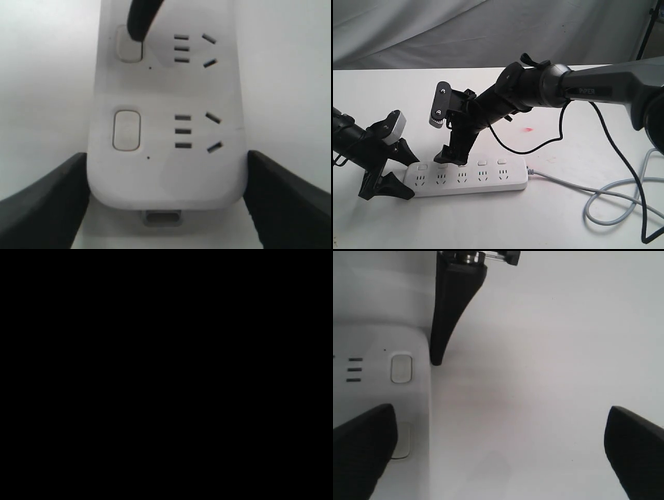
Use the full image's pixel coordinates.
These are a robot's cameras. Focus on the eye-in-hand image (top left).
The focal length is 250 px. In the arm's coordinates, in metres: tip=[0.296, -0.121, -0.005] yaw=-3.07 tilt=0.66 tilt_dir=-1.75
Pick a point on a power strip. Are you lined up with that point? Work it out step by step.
Power strip: pixel (165, 171)
Spot straight below the gripper: (168, 181)
Error right in the picture ≈ -0.005 m
Error up in the picture ≈ 0.002 m
Picture right, in the arm's axes = (cos(yaw), sin(yaw)) = (cos(-3.07), sin(-3.07)) = (-0.997, -0.072)
Picture up, in the arm's axes = (-sin(yaw), cos(yaw)) = (0.072, -0.997)
Move = error right × picture right + error up × picture up = -0.005 × (-0.997, -0.072) + 0.002 × (0.072, -0.997) = (0.005, -0.002) m
Goal = tip + move = (0.296, -0.121) + (0.005, -0.002) = (0.301, -0.123) m
Distance to move = √(0.005² + (-0.002)²) = 0.005 m
Lined up (within 0.02 m)? 0.005 < 0.02, so yes
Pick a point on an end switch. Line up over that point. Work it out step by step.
End switch: pixel (127, 130)
Spot straight below the gripper: (168, 181)
Error right in the picture ≈ -0.021 m
Error up in the picture ≈ 0.020 m
Picture right, in the arm's axes = (cos(yaw), sin(yaw)) = (cos(-3.07), sin(-3.07)) = (-0.997, -0.072)
Picture up, in the arm's axes = (-sin(yaw), cos(yaw)) = (0.072, -0.997)
Move = error right × picture right + error up × picture up = -0.021 × (-0.997, -0.072) + 0.020 × (0.072, -0.997) = (0.022, -0.018) m
Goal = tip + move = (0.296, -0.121) + (0.022, -0.018) = (0.318, -0.139) m
Distance to move = √(0.022² + (-0.018)²) = 0.028 m
Lined up already (within 0.02 m)? 0.028 ≥ 0.02, so no
